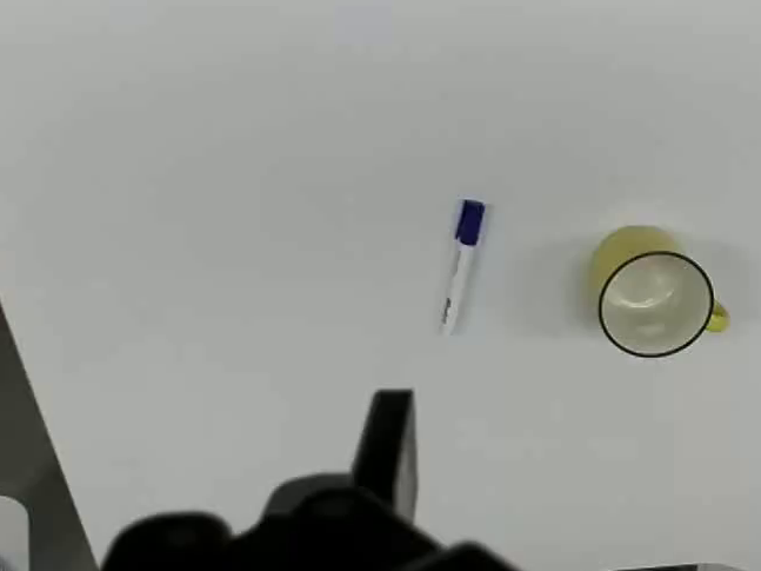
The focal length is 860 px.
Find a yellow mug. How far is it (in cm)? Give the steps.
Location: (651, 283)
Edge pixels: (622, 228), (678, 350)
Apparent span = sqrt((678 - 622)^2 + (350 - 228)^2) = 134 px
Physical span: about 11.6 cm
Depth = focal length * physical span / apparent span = 860 * 11.6 / 134 = 74.4 cm
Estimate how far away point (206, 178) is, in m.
0.746
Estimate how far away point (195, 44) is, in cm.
69.7
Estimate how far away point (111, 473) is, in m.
0.881
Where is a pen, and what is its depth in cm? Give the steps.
Location: (472, 212)
Edge pixels: (447, 335), (474, 200)
Apparent span = sqrt((474 - 447)^2 + (335 - 200)^2) = 138 px
Physical span: about 13.2 cm
Depth = focal length * physical span / apparent span = 860 * 13.2 / 138 = 82.3 cm
